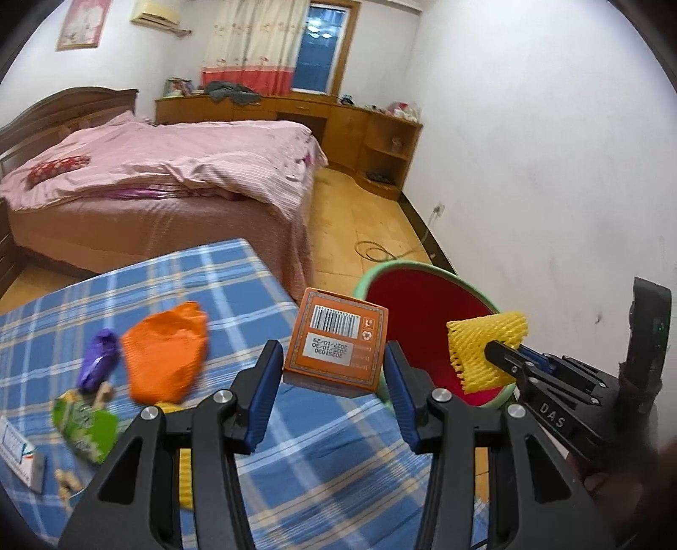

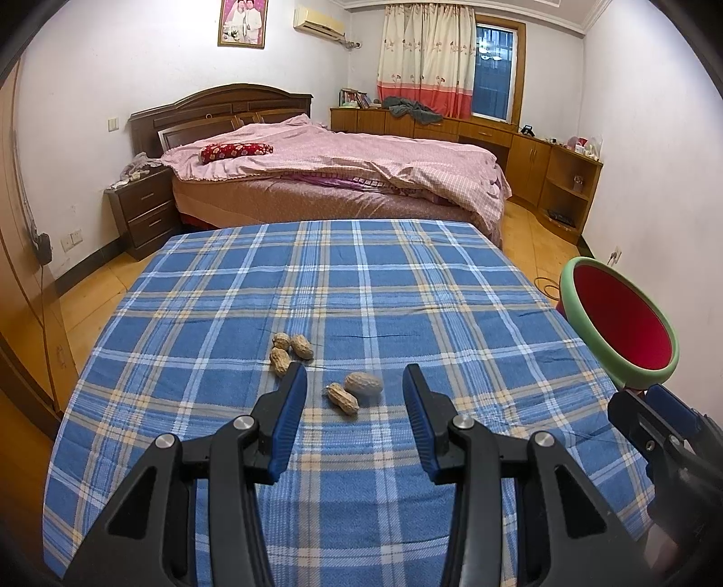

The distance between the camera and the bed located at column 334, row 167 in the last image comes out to 98 centimeters.
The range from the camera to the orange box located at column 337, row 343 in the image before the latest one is 11 centimeters.
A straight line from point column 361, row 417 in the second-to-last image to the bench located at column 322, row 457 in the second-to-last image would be 5 centimeters long.
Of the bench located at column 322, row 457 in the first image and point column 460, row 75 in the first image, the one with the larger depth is point column 460, row 75 in the first image.
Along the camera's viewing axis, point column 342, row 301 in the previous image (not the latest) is 12 centimeters out.
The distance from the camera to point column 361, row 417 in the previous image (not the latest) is 21 centimeters.
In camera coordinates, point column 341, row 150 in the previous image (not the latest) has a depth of 267 centimeters.
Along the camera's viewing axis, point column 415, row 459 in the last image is 16 centimeters out.
